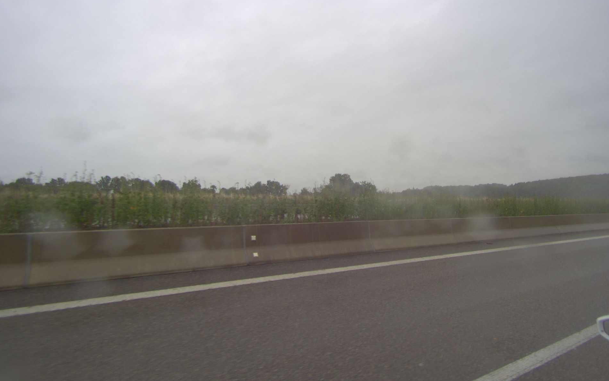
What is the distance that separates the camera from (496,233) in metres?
11.3

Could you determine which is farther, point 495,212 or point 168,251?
point 495,212

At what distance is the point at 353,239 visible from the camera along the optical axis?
8211mm

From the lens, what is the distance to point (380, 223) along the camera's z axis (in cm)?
877

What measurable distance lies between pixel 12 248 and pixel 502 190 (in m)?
15.3

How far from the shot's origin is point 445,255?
25.1 feet

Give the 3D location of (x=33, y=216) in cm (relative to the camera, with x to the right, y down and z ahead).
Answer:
(-477, 45, 559)

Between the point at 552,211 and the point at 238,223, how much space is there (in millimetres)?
15859

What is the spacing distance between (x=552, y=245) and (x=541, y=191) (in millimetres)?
7287

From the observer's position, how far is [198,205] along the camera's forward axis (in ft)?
22.0

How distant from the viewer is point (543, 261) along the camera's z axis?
7.05 metres

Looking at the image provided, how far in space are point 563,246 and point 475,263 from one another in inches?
204

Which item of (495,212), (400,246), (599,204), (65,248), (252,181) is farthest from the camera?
(599,204)

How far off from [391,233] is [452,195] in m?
4.39

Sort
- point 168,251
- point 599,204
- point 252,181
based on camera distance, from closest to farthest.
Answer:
point 168,251, point 252,181, point 599,204

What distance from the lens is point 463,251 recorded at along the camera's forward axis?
8.48 meters

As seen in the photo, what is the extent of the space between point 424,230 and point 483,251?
1682mm

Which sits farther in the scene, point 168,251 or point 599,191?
point 599,191

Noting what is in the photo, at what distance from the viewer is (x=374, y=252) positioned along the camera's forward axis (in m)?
7.98

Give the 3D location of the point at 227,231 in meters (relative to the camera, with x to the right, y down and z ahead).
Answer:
(-1.60, 0.81, 6.58)

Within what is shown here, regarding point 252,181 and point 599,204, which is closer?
point 252,181

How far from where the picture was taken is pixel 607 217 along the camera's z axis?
1688 cm

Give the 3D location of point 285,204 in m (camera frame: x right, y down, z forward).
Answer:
(-0.48, 0.35, 8.20)
